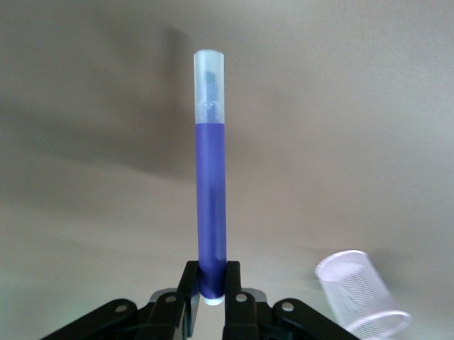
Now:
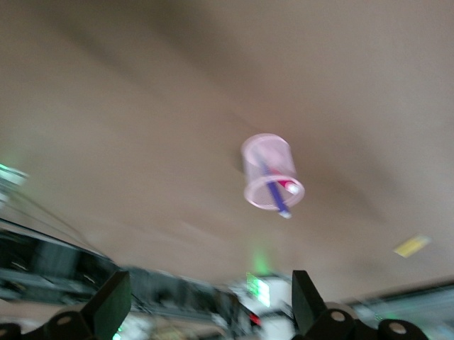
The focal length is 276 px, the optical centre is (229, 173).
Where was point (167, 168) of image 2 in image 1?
hidden
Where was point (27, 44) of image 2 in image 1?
[77, 260]
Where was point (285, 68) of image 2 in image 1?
[346, 195]
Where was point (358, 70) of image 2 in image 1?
[433, 169]
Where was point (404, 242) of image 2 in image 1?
out of view
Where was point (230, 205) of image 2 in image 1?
hidden
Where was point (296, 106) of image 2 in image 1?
[367, 221]
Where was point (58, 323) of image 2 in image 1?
on the gripper
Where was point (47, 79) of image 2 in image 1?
[101, 278]
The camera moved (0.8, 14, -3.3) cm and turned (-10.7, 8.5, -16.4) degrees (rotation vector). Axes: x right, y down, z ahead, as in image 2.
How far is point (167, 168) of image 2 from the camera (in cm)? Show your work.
In image 1: hidden, so can't triangulate
Depth ≈ 52.6 cm
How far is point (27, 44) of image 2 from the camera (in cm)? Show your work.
In image 1: (77, 260)
Lens distortion: small
With the camera's turn undone = (77, 260) rotated by (10.7, -8.5, 16.4) degrees = (11, 157)
Shift in y = 157 - 44 = 113 px
Pixels from centre = 157 - 173 = -16 px
Depth = (focal length * move down - pixels from centre * move ahead) / shift = (276 * 14 - (-16) * (-3.3)) / 113 = (3864 - 52.8) / 113 = 3811.2 / 113 = 33.7 cm
